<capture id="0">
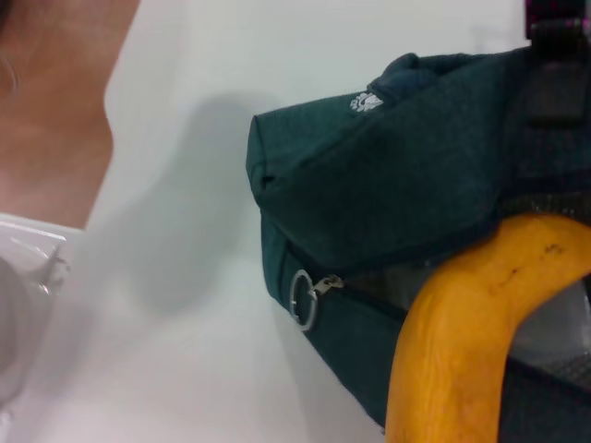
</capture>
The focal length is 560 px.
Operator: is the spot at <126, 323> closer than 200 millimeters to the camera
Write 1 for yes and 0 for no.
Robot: 0
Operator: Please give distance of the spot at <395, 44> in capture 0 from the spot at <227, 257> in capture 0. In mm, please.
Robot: 221 millimeters
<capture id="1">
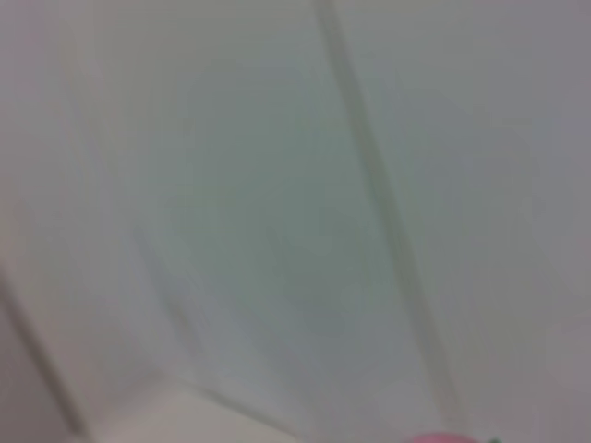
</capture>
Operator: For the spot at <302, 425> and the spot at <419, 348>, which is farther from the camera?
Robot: The spot at <302, 425>
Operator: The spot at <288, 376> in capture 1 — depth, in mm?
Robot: 549 millimeters
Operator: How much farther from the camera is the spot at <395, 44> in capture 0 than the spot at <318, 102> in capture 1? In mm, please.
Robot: 101 millimeters
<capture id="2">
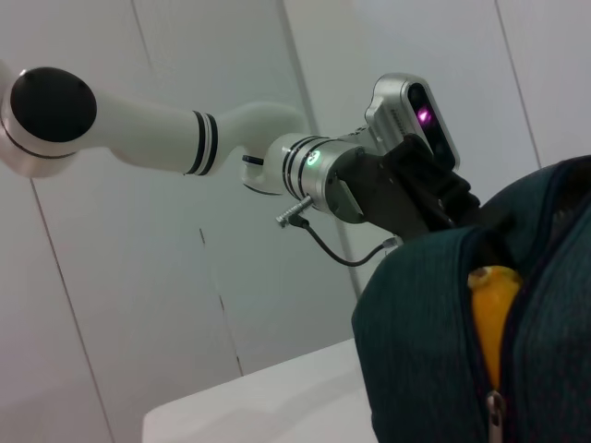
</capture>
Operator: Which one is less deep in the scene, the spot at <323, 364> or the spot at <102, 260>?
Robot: The spot at <323, 364>
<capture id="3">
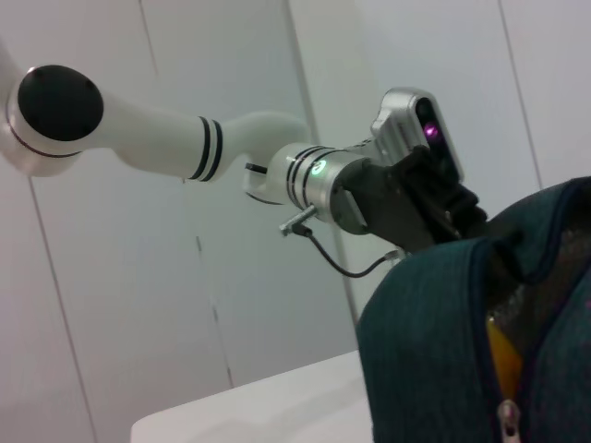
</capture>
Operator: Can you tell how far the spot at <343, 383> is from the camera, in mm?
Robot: 667 millimeters
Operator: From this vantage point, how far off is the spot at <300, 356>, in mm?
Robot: 1404 millimeters
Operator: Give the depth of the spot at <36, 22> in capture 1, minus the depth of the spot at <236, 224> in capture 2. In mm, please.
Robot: -894 millimeters
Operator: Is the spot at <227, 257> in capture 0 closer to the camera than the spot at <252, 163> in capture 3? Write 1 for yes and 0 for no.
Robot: 1
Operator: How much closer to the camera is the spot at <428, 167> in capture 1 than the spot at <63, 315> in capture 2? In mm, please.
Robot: 1038 millimeters
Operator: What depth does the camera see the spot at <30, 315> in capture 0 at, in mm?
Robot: 362 millimeters
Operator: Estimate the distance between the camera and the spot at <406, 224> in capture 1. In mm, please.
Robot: 358 millimeters
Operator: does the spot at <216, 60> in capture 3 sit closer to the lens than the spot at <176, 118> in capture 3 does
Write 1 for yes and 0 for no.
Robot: 0
